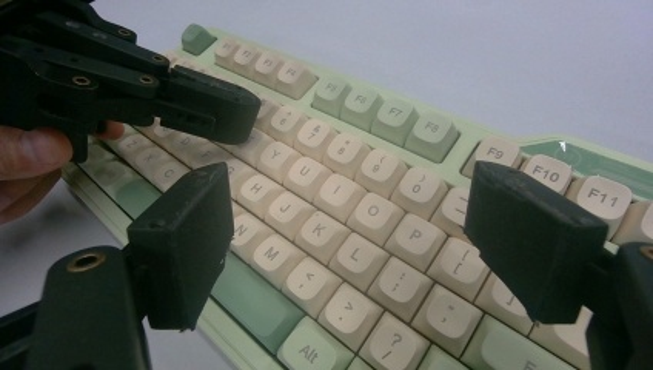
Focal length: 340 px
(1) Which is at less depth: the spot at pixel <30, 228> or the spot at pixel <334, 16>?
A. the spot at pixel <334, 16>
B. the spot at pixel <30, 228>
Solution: B
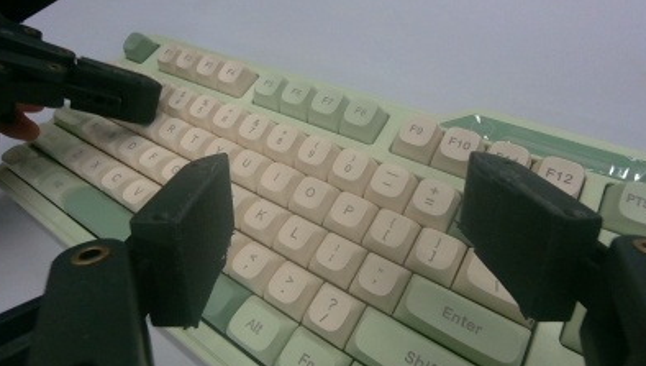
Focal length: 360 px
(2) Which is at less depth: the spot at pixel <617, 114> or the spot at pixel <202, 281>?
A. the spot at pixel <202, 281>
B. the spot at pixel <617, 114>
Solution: A
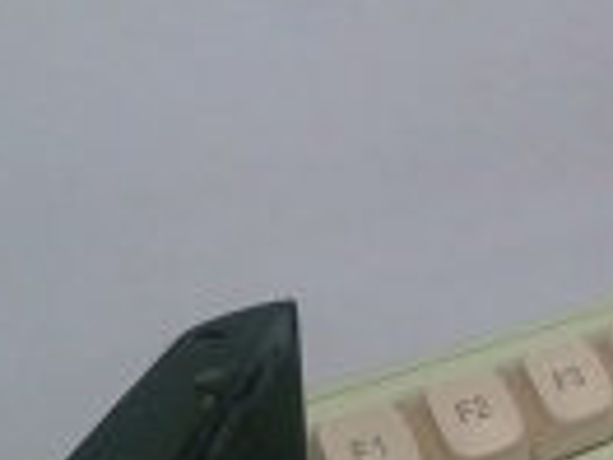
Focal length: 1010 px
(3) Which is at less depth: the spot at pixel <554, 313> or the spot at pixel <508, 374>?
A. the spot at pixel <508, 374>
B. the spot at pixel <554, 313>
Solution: A
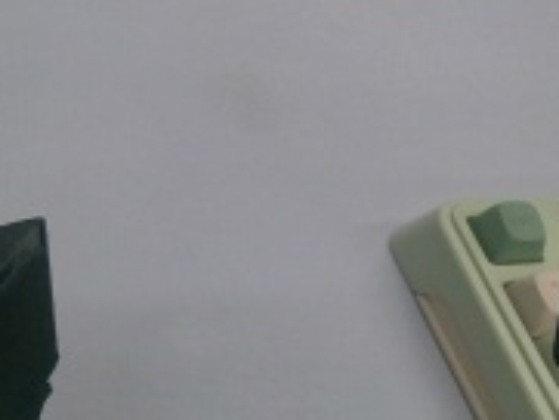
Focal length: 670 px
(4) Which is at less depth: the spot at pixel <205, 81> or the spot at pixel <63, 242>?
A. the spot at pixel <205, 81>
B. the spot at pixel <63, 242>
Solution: B
